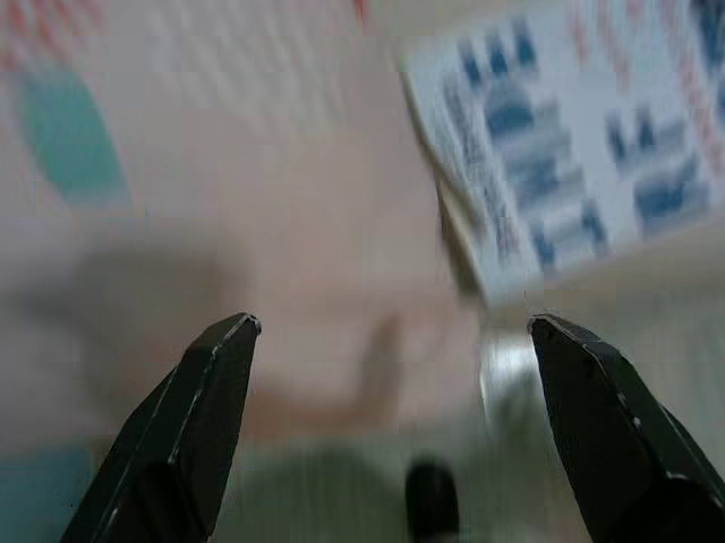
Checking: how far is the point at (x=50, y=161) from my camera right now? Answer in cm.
14.9 cm.
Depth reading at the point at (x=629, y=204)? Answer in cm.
26.1 cm.
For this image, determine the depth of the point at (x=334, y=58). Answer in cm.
18.7 cm.
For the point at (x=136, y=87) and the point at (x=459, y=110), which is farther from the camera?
The point at (x=459, y=110).
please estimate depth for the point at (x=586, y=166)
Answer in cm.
26.1 cm.
